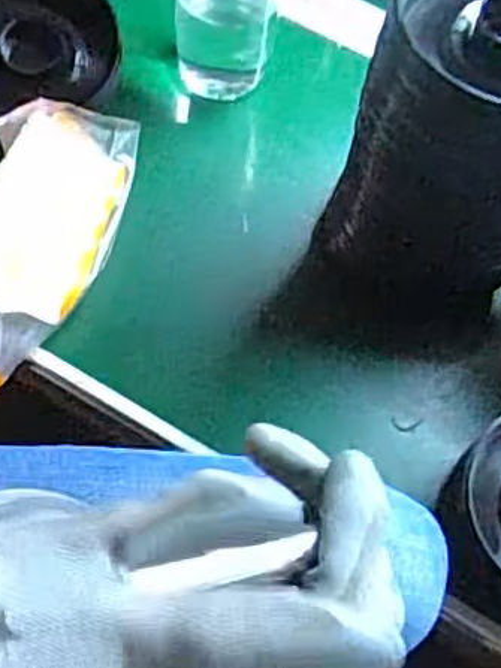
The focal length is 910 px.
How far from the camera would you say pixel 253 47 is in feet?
2.111

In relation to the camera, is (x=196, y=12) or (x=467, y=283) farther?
(x=196, y=12)

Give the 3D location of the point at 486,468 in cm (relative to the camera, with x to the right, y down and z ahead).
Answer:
(13.9, 8.1, 54.5)

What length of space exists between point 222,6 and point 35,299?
0.809 feet

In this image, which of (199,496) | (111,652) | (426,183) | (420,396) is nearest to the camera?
(111,652)

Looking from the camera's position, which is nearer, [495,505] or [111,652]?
[111,652]

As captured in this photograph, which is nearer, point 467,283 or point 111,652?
point 111,652

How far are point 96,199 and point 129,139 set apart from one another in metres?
0.071

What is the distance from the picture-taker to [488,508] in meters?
0.541

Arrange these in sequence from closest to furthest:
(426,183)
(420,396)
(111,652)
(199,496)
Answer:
(111,652)
(199,496)
(426,183)
(420,396)

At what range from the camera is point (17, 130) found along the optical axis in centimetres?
57.9

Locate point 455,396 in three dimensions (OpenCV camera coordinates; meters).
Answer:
(0.128, 0.040, 0.579)

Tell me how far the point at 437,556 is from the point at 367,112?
24.0 cm

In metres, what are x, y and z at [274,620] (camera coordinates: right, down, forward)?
(0.006, 0.068, 0.212)

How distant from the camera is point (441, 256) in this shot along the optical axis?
56.3 cm

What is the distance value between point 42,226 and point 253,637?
15.57 inches

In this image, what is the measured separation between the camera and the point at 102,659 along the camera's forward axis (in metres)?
0.196

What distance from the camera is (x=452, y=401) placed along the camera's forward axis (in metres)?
0.579

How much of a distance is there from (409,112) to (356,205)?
3.77 inches

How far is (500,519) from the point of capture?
53.6cm

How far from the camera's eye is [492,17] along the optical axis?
0.472 metres

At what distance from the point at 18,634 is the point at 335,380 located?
418 mm

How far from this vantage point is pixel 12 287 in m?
0.533
